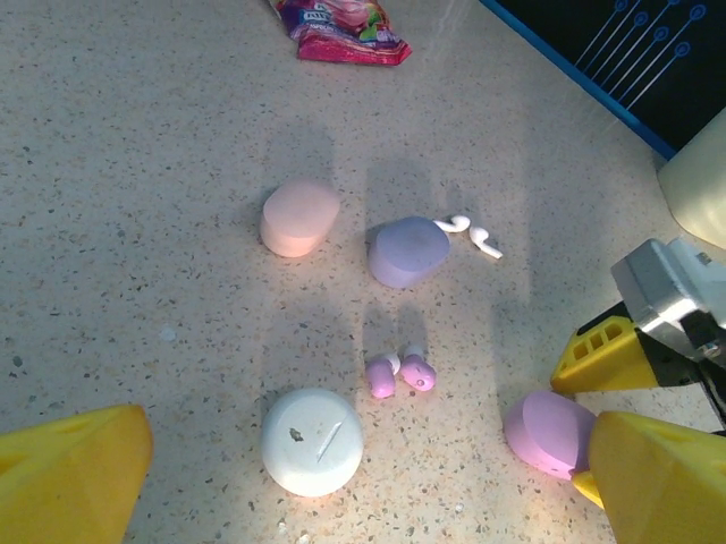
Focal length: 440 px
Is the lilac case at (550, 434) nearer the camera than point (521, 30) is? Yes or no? Yes
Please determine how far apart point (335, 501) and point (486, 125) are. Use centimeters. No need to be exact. About 40 cm
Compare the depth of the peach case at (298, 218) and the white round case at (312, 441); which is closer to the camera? The white round case
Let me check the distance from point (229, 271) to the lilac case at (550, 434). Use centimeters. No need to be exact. About 20 cm
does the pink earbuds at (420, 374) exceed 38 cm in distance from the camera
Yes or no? No
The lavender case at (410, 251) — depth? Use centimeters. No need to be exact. About 28 cm
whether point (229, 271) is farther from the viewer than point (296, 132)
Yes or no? No
